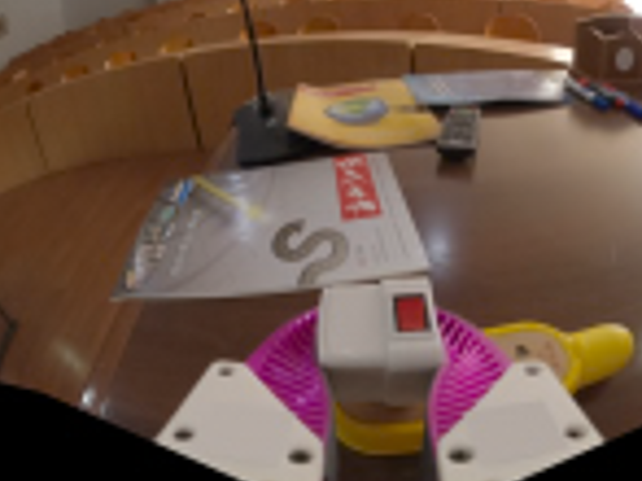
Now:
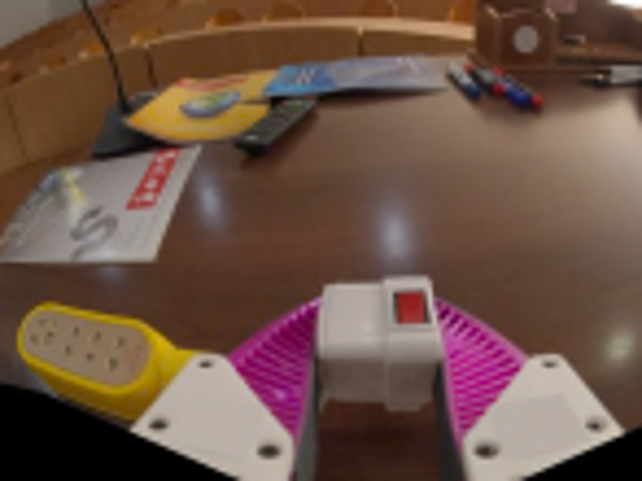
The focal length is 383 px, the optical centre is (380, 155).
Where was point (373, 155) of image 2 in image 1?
[565, 159]
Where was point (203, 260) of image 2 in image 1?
[488, 259]
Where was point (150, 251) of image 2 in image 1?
[422, 260]
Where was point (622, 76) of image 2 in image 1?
out of view
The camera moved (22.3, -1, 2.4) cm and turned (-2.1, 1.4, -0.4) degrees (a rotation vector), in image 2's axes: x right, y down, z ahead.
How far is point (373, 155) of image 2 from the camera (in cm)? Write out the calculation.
Same point in image 1: (565, 159)
Lens distortion: too large to triangulate
Depth by eye: about 41.1 cm
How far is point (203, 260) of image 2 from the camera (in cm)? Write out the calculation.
Same point in image 1: (488, 259)
Lens distortion: too large to triangulate
Depth by eye: about 27.7 cm
